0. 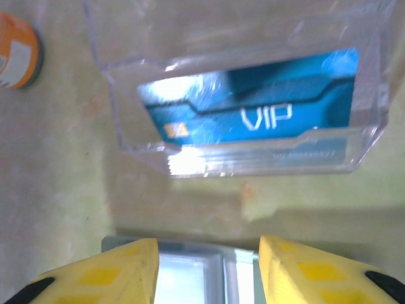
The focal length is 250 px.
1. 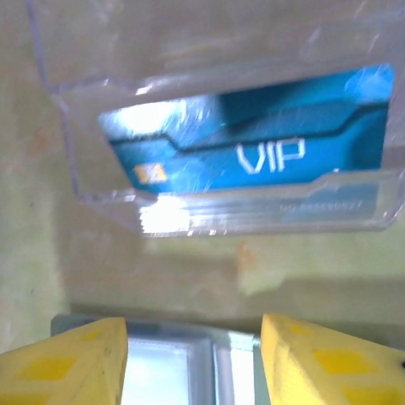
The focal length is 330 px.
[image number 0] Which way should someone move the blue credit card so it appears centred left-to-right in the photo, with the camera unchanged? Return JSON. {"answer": "left"}
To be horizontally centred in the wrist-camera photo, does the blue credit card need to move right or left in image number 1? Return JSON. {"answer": "left"}
